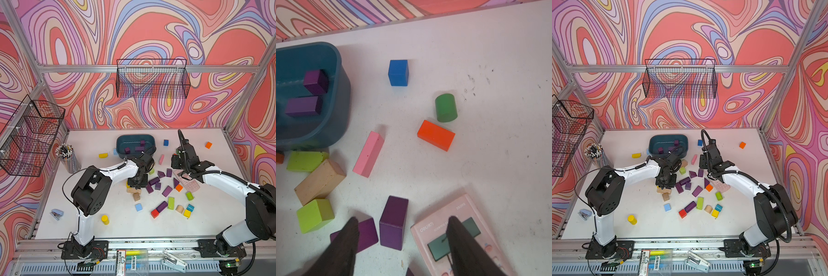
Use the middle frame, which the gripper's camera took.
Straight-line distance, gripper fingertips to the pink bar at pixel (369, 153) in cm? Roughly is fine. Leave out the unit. 14
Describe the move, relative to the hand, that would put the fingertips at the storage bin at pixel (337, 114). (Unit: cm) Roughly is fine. left by 10, up by 1, forward by 15
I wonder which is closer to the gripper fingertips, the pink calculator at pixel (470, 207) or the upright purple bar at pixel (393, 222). upright purple bar
